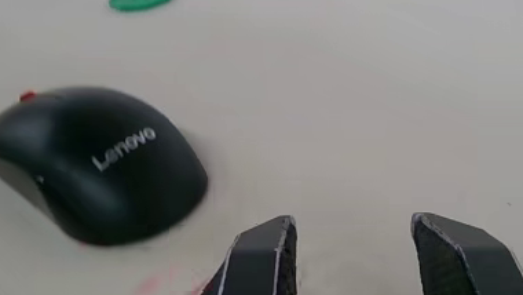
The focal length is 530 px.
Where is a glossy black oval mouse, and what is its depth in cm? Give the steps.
Location: (95, 157)
Edge pixels: (49, 214), (142, 102)
Span in the image = sqrt((142 - 49)^2 + (214 - 102)^2) = 146 px
True span ≈ 5.9 cm
Distance = focal length * true span / span in the image = 530 * 5.9 / 146 = 21.4 cm
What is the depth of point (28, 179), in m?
0.205
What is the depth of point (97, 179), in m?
0.194
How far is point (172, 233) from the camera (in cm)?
20.5
